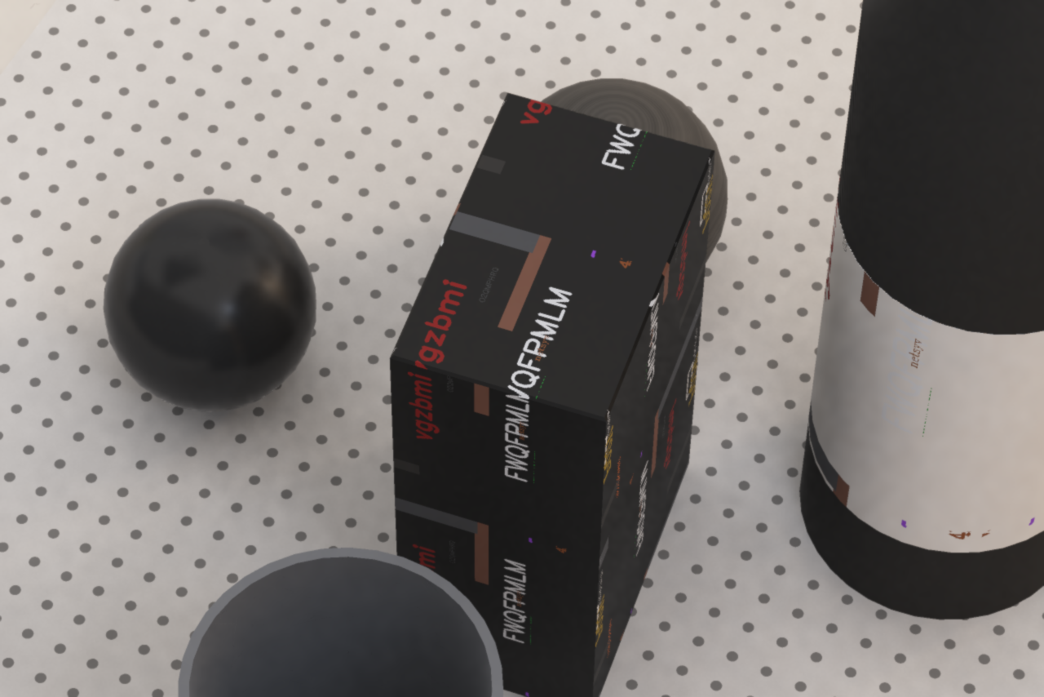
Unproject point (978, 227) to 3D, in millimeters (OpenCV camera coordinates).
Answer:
(120, -32, 1006)

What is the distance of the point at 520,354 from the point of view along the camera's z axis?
1.03 m

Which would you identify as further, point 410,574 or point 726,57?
point 726,57

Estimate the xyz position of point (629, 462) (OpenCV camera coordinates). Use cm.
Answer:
(3.0, 3.2, 107.8)

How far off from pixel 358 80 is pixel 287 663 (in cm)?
26.7

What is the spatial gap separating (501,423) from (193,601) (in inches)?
7.01

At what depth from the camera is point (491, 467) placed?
1.05m

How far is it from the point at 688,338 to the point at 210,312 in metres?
0.15

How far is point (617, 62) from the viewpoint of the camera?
4.247 feet

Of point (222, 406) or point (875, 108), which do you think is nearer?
point (875, 108)

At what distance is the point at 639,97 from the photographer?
1196 mm

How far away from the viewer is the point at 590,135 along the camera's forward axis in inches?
42.13

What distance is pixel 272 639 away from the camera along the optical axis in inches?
42.42

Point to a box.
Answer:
[554,384]

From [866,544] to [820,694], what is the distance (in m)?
0.05

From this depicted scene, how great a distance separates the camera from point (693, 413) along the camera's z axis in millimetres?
1215

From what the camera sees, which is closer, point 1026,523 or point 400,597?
point 400,597

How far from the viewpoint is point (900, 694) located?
3.799ft
